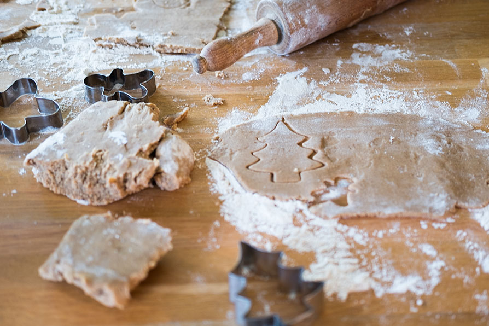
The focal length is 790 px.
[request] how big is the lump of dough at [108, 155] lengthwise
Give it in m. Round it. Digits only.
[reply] 0.15
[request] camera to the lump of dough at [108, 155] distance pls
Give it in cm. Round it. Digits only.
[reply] 76
